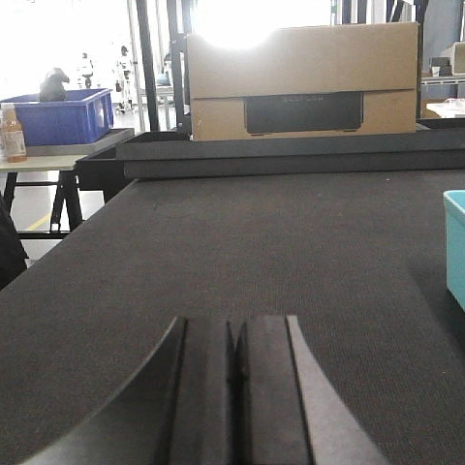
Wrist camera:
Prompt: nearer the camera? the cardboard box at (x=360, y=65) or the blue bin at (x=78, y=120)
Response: cardboard box

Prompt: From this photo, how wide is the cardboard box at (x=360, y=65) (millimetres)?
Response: 215

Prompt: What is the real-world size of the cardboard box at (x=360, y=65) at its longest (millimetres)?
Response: 464

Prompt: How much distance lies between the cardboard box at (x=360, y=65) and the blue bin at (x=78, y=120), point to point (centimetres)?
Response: 71.6

